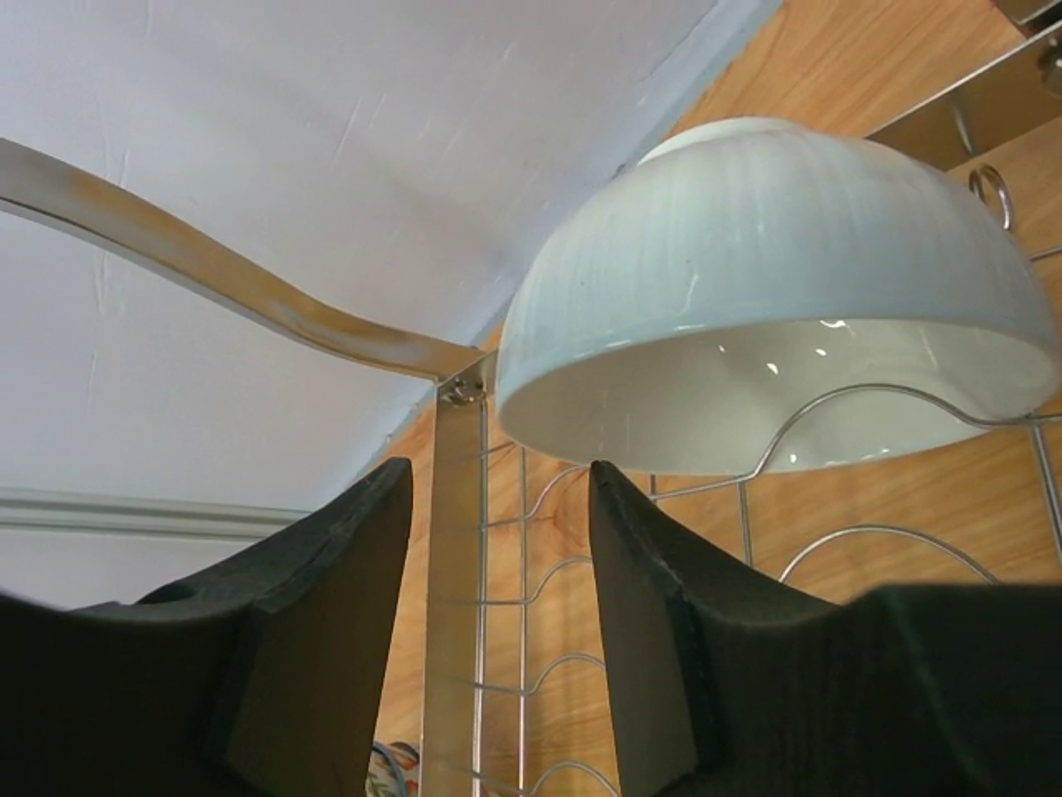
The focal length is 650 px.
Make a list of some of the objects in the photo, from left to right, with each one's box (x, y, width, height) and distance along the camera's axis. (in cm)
- metal dish rack: [0, 23, 1062, 774]; 30.4 cm
- white ceramic bowl: [498, 120, 564, 355]; 10.1 cm

